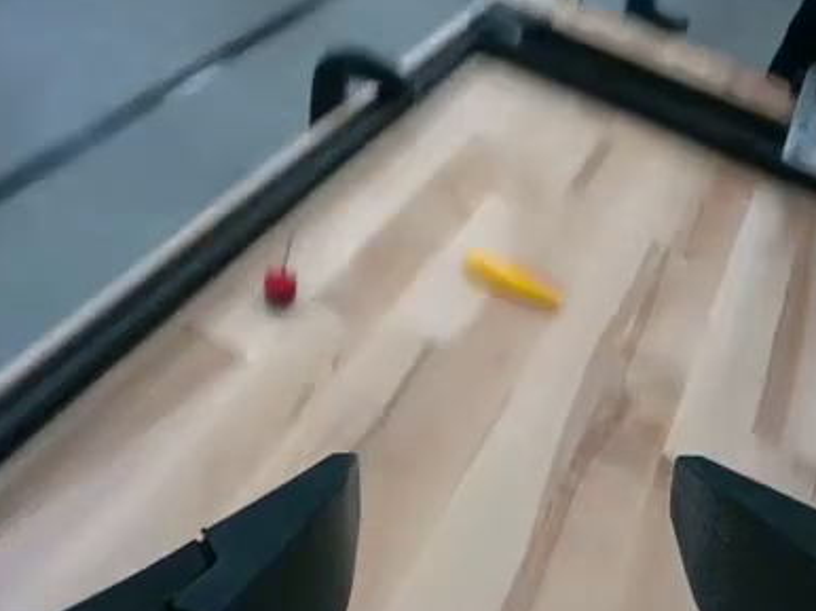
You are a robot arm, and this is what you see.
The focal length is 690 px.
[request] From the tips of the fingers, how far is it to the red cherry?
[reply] 309 millimetres
